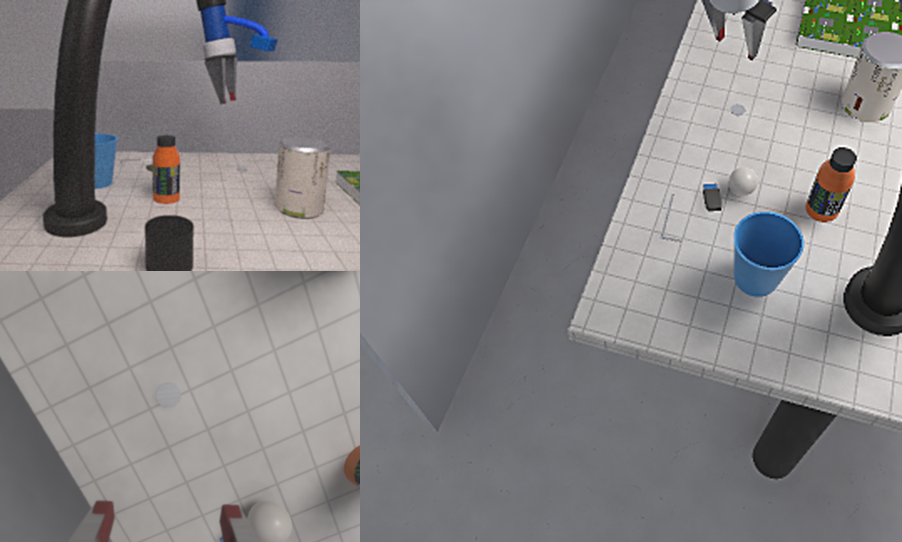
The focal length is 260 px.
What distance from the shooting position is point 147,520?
26.1 centimetres

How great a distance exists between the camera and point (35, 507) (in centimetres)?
67.4

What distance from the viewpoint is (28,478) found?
0.70m

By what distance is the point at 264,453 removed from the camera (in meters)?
0.26

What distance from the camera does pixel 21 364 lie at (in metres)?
0.23

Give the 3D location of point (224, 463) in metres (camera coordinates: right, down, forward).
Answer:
(0.043, 0.057, 0.255)

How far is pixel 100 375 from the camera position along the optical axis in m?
0.24

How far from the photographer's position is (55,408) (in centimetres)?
23.9

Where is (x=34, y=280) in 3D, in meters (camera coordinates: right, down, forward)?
(-0.121, -0.103, 0.223)

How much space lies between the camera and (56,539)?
0.69 metres

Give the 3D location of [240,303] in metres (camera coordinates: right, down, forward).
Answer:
(0.051, -0.086, 0.234)

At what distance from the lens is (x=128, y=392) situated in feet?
0.79
